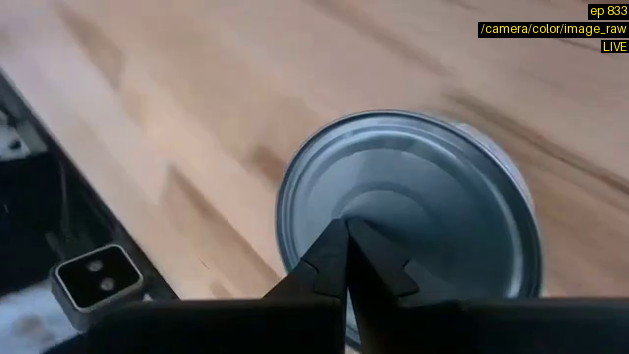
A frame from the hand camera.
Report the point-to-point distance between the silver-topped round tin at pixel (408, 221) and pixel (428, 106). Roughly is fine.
~4 centimeters

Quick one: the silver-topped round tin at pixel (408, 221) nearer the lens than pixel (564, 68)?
No.

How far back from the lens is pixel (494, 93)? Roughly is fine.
Around 9 centimeters.

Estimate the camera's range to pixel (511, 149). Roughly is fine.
Around 9 centimeters.

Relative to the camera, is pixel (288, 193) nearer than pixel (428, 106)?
No.

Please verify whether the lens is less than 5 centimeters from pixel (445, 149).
No.

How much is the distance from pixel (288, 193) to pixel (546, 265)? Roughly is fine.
approx 9 centimeters

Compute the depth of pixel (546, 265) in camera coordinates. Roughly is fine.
9 centimeters, roughly.

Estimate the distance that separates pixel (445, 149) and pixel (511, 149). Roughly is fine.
It comes to 2 centimeters.

